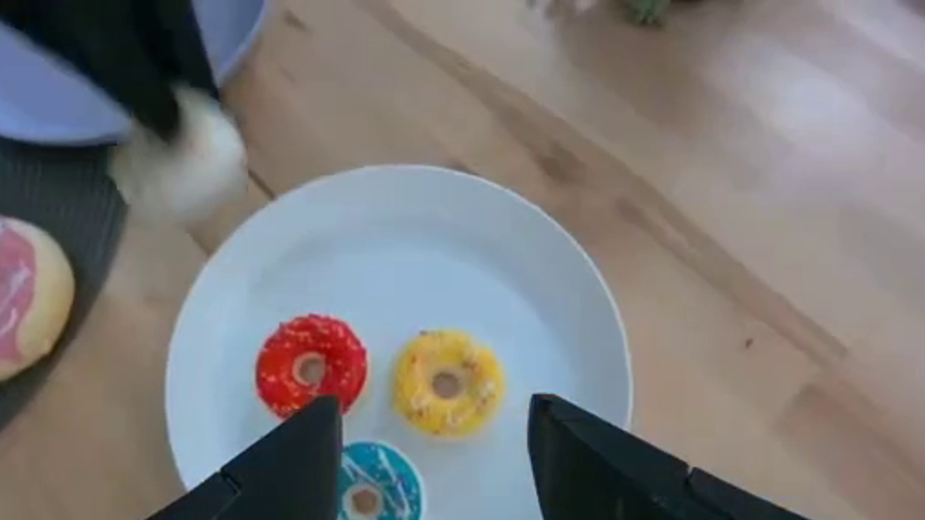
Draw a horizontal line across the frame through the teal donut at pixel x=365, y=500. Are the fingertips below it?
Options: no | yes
no
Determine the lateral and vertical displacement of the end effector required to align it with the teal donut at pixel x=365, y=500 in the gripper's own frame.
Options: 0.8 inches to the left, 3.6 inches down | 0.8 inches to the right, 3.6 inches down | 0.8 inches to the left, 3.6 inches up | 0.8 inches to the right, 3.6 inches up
0.8 inches to the left, 3.6 inches down
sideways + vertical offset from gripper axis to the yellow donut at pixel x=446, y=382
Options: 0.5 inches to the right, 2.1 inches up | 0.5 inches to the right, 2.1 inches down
0.5 inches to the right, 2.1 inches down
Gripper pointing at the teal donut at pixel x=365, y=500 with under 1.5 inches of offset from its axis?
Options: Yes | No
No
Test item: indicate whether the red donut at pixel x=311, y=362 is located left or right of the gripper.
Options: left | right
left
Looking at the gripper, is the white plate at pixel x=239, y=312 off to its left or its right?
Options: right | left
left
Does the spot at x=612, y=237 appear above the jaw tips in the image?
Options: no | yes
yes
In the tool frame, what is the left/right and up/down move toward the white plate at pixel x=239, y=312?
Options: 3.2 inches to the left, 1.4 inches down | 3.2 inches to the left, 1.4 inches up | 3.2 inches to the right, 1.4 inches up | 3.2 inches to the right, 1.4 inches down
3.2 inches to the left, 1.4 inches down
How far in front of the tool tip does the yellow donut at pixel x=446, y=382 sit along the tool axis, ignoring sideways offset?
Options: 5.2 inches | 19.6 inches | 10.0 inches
5.2 inches
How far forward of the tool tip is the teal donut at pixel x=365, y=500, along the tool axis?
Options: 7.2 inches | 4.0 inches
4.0 inches
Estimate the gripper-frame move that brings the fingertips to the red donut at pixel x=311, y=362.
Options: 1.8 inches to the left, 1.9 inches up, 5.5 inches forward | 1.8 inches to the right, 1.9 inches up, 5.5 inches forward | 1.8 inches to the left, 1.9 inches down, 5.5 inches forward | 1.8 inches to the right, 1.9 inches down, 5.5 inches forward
1.8 inches to the left, 1.9 inches down, 5.5 inches forward
